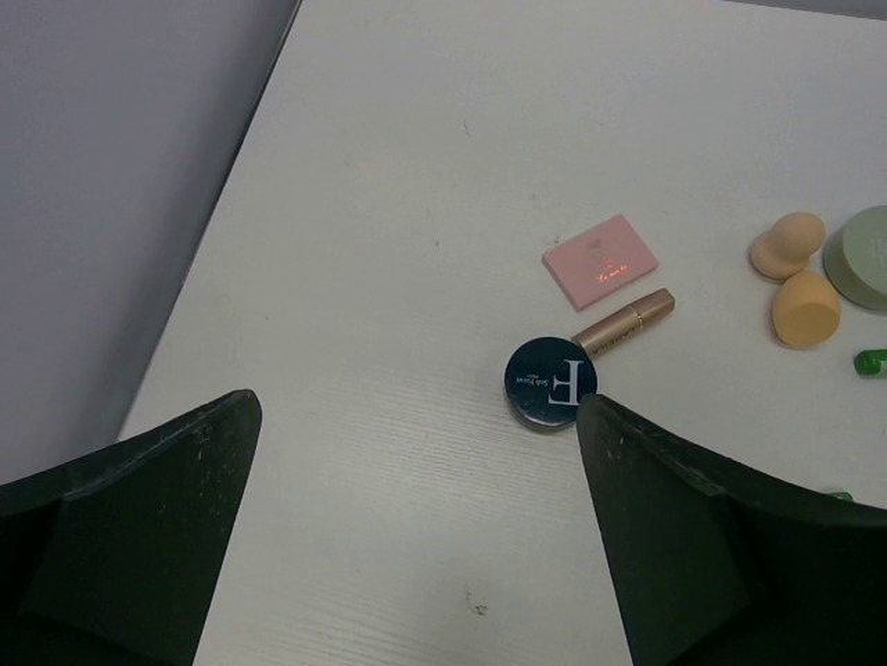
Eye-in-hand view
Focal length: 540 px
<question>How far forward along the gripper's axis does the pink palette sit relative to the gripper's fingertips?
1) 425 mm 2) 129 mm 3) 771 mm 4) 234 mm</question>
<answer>4)</answer>
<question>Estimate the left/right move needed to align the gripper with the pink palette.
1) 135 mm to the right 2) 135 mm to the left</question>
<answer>1)</answer>
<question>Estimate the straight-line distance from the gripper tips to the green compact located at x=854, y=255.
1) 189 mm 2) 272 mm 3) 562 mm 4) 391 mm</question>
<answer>4)</answer>
